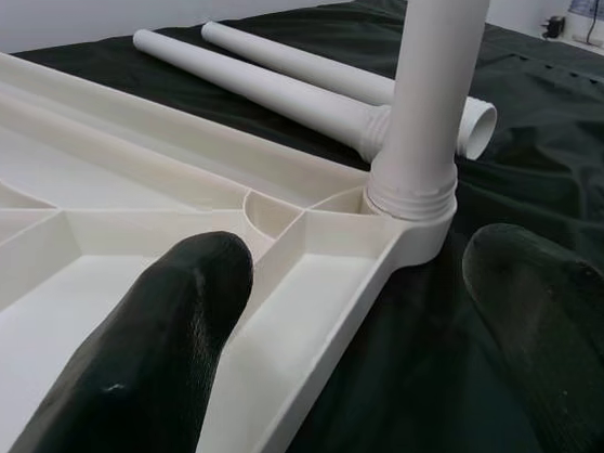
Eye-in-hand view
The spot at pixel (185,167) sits 253 mm from the camera.
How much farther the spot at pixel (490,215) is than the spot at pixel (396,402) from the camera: 98 mm.
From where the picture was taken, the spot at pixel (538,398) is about 74 mm away.
